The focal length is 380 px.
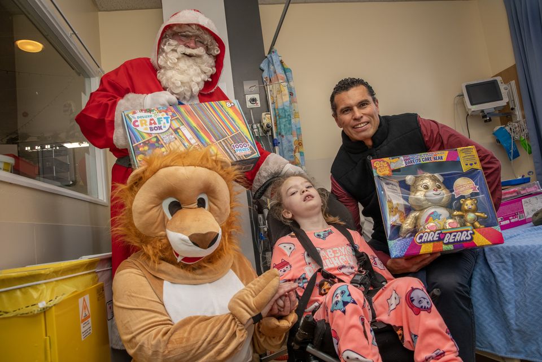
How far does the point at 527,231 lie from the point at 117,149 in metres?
2.02

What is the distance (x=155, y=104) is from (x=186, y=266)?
2.19 ft

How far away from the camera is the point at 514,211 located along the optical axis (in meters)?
2.41

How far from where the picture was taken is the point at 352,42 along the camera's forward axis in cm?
394

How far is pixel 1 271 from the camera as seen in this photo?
1.17 meters

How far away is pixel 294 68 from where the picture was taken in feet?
12.4

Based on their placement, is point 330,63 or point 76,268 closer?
point 76,268

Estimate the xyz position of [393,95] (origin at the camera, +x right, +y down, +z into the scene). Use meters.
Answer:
(1.28, -0.89, 3.91)

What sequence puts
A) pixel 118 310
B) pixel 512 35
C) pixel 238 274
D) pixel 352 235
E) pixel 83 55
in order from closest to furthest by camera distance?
pixel 118 310
pixel 238 274
pixel 352 235
pixel 83 55
pixel 512 35

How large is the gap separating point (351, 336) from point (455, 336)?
19.0 inches

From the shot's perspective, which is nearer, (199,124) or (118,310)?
(118,310)

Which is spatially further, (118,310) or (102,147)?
(102,147)

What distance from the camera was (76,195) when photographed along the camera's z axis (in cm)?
231

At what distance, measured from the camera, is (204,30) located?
2.00 meters

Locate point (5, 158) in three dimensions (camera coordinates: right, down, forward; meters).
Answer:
(-1.15, -0.10, 1.62)

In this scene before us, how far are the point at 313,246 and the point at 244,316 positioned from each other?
0.63 meters

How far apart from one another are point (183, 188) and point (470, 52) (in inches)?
161

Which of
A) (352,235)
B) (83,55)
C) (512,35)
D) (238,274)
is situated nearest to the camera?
(238,274)

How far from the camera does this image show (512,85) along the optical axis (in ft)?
12.5

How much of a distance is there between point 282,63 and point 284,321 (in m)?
2.62

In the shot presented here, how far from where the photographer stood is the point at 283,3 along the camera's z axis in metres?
3.87

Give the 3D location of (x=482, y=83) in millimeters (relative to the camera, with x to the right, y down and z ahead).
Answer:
(2173, -995, 3857)

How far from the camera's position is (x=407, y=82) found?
3965 millimetres
